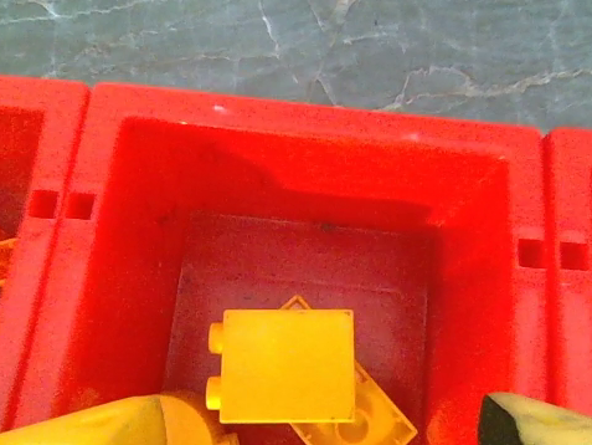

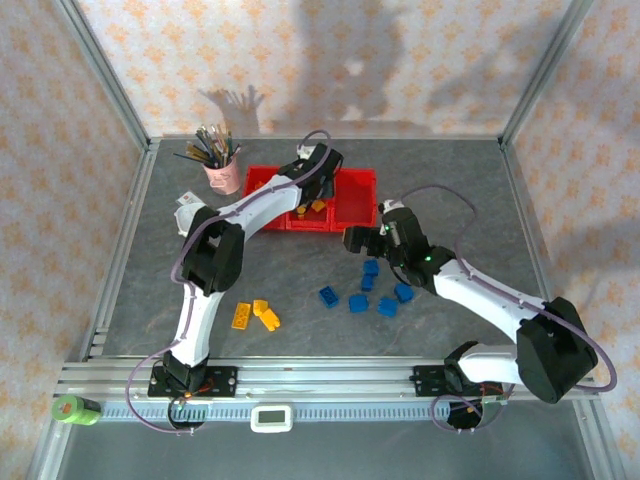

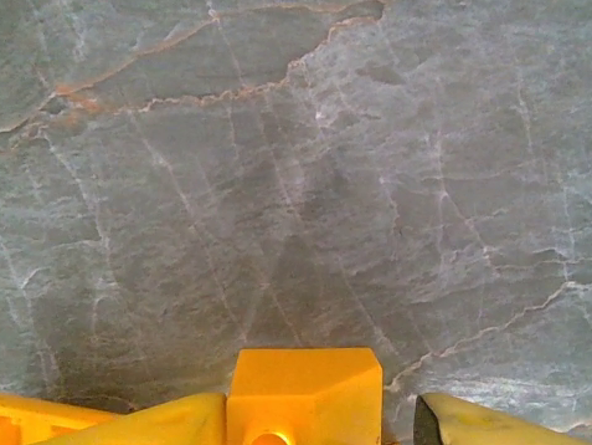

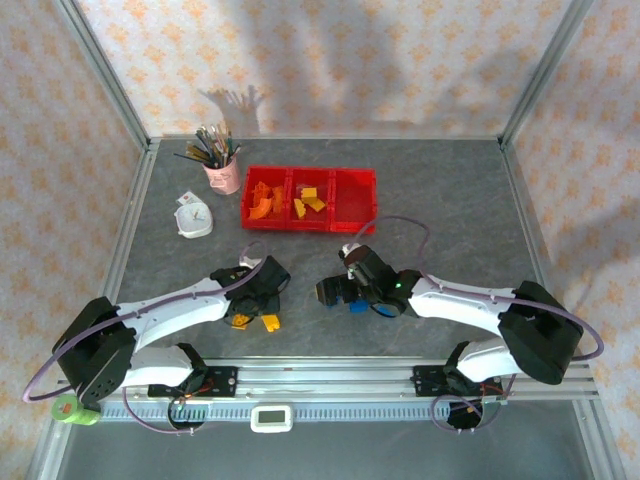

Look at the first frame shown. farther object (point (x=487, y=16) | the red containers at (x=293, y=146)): point (x=487, y=16)
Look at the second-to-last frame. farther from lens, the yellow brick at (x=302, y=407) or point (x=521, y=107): point (x=521, y=107)
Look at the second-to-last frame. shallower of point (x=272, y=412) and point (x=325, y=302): point (x=272, y=412)
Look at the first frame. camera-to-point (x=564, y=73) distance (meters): 0.220
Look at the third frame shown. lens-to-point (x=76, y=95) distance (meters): 0.108
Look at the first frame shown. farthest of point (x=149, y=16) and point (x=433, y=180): point (x=149, y=16)
